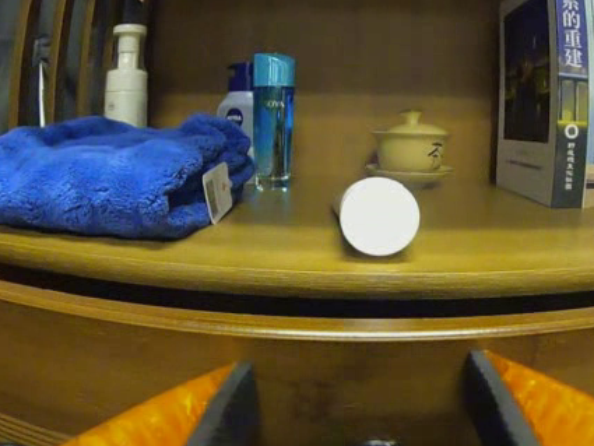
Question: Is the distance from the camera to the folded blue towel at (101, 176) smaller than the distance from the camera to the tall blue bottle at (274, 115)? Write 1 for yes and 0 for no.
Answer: 1

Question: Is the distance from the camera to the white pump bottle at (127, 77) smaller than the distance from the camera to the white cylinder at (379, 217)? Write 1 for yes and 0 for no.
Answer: 0

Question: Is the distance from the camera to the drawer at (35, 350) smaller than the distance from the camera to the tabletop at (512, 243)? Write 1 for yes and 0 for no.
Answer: 1

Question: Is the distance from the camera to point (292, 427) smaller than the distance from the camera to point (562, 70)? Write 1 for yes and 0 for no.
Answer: 1

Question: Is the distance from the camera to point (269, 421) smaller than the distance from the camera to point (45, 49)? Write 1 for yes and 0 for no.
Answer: 1

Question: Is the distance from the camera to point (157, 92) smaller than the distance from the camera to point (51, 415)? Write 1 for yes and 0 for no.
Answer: 0

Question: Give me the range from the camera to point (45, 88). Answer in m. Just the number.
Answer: 0.352

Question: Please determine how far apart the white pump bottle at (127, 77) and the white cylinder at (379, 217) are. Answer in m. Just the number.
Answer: 0.358

